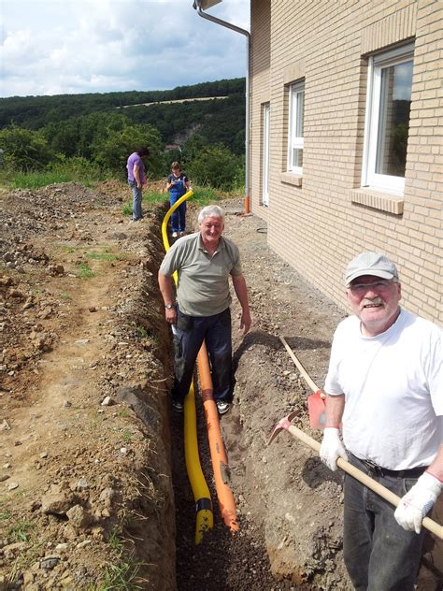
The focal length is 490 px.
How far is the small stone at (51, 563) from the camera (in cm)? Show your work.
Edge pixels: (40, 562), (59, 562)
Actual span ≈ 9.9 cm
Span in the image = 59 − 40 = 19 px
Distance from the camera = focal length × actual span / span in the image = 490 × 9.9 / 19 = 255.3 cm
